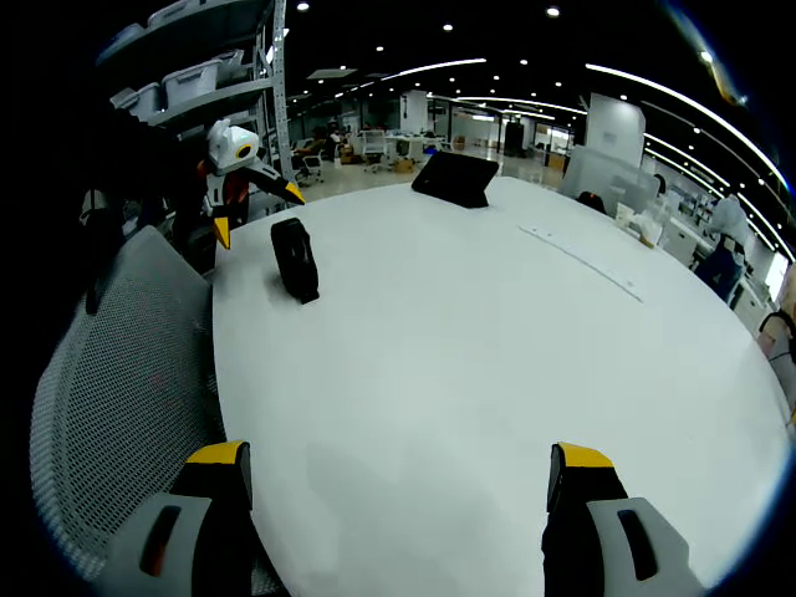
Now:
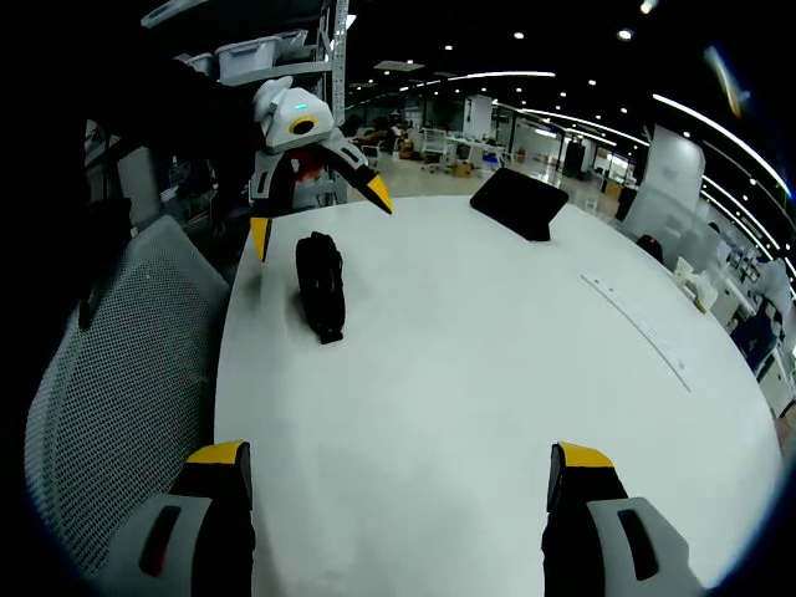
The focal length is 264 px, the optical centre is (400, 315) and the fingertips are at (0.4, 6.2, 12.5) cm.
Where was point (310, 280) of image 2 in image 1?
[286, 250]
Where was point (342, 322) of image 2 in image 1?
[316, 287]
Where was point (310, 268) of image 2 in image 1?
[285, 241]
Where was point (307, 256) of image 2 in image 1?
[281, 235]
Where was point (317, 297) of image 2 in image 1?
[294, 268]
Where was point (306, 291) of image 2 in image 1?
[284, 263]
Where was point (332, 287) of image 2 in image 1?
[306, 259]
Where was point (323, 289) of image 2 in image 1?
[299, 259]
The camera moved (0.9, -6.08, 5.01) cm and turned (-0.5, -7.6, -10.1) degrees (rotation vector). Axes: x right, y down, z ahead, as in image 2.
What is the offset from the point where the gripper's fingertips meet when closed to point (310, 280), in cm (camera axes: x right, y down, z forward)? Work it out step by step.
In image 1: (286, 250)
Lens distortion: too large to triangulate
Estimated depth ≈ 26.1 cm
Right of the camera ≈ -9.4 cm
Down from the camera ≈ -3.6 cm
Offset = (right, down, depth) − fingertips = (-9.4, -3.6, 26.1) − (0.4, 6.2, 12.5) = (-9.8, -9.8, 13.6) cm
Would closing now pinch that exact spot? no
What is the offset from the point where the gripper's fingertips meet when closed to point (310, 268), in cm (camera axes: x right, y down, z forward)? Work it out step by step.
In image 1: (285, 241)
Lens distortion: too large to triangulate
Estimated depth ≈ 26.1 cm
Right of the camera ≈ -9.4 cm
Down from the camera ≈ -5.0 cm
Offset = (right, down, depth) − fingertips = (-9.4, -5.0, 26.1) − (0.4, 6.2, 12.5) = (-9.8, -11.2, 13.6) cm
Would closing now pinch that exact spot? no
